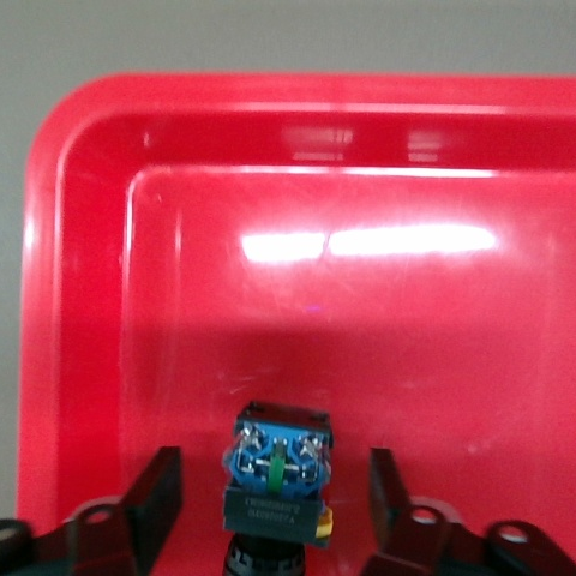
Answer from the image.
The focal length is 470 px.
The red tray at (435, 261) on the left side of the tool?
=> no
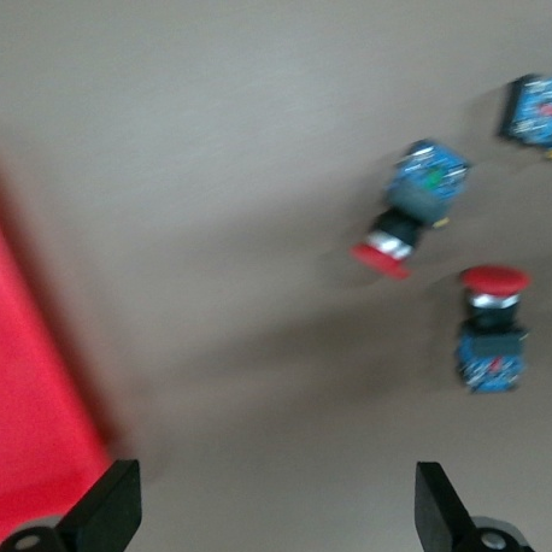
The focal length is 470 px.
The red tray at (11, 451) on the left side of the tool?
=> yes
